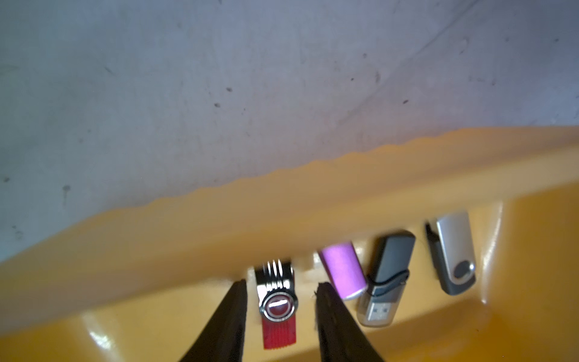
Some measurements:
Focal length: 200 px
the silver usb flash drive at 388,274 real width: 1.9 centimetres
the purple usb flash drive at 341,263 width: 1.6 centimetres
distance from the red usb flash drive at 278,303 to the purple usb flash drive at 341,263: 3.4 centimetres
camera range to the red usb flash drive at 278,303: 9.5 centimetres
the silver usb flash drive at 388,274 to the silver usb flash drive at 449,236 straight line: 3.5 centimetres
